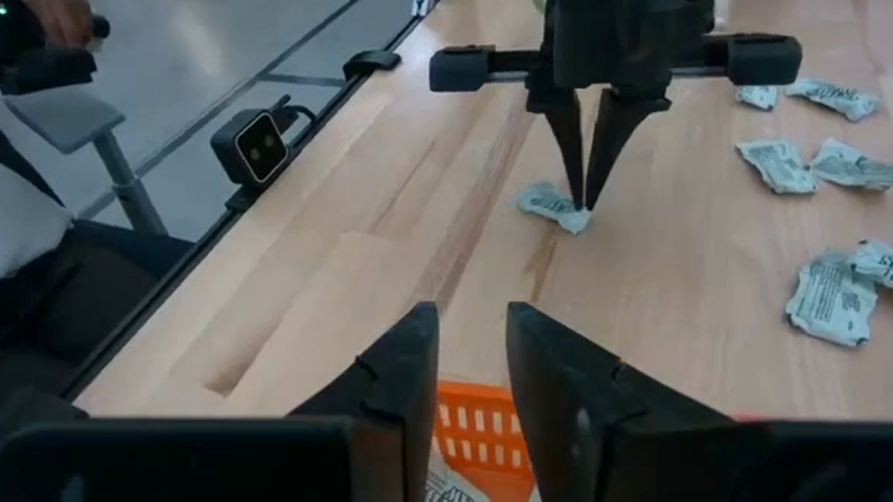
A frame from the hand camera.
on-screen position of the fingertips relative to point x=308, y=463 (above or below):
above
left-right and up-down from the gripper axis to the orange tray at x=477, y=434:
right by 0.4 inches, down by 3.4 inches
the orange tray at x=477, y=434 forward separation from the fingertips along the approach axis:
2.2 inches
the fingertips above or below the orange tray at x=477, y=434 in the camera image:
above
